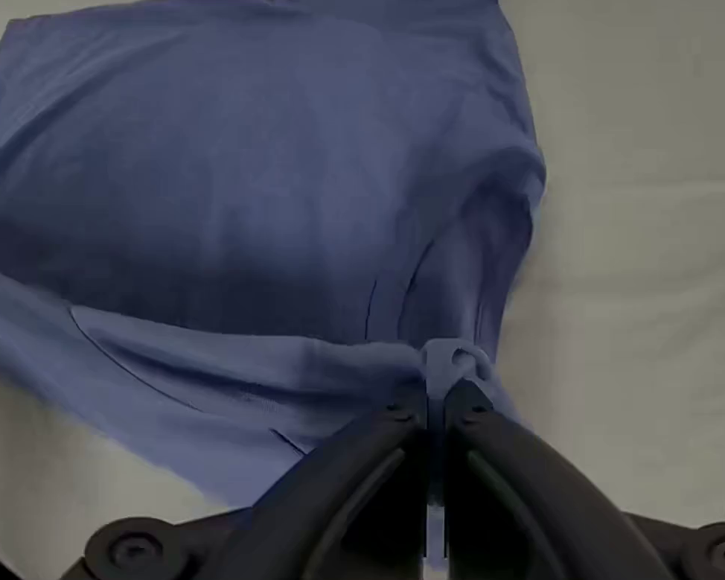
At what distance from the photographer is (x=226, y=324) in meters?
0.253

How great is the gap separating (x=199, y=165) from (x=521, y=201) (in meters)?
0.224

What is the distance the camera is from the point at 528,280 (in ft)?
0.801

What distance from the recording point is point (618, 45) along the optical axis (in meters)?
0.287

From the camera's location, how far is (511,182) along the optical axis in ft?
0.811

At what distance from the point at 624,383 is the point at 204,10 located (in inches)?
18.47

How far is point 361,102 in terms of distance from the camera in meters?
0.284

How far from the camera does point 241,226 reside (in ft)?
0.879

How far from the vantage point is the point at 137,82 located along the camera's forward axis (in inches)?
12.55

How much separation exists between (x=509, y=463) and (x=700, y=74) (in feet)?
1.360

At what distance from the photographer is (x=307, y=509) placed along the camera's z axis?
0.066m

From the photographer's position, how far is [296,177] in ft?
0.897

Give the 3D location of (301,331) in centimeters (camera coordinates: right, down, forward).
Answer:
(-3.6, 2.5, 24.6)

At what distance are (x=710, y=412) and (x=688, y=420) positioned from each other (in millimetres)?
19

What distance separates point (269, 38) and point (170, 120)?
110 millimetres

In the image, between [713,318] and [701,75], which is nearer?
[713,318]

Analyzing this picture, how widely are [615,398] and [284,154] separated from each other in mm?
266

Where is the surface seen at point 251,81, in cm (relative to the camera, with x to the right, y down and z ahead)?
(-9.4, -15.9, 30.3)

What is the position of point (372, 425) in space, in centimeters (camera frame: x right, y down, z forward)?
(0.1, 2.9, 8.9)

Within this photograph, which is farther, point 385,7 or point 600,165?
point 385,7

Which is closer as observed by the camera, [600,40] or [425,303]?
[425,303]
